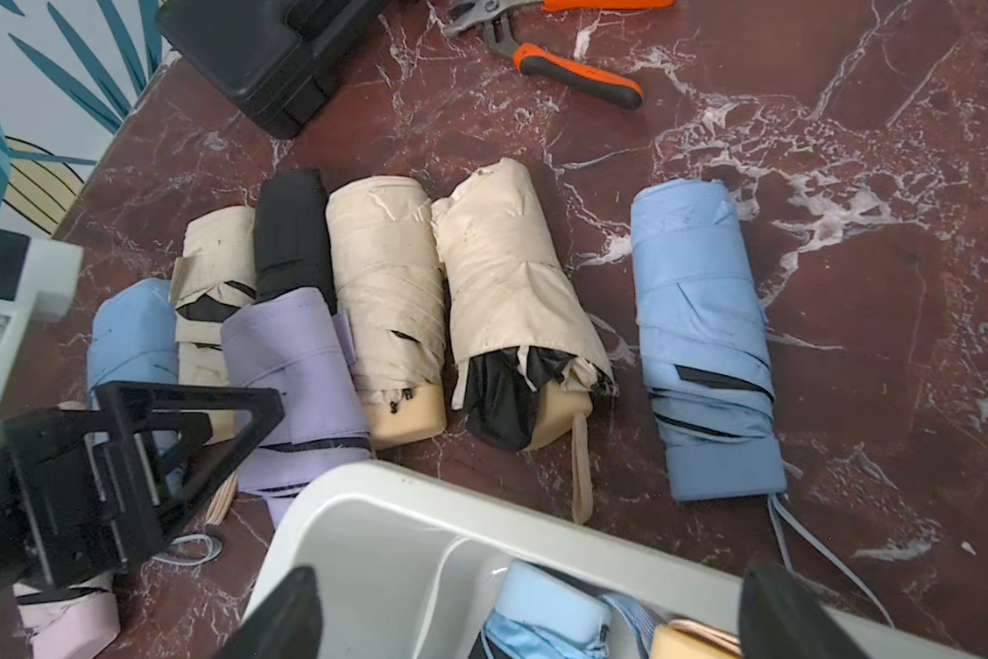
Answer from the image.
tool tip to the umbrella located at column 386, row 268, distance please
I need it in meters.
0.295

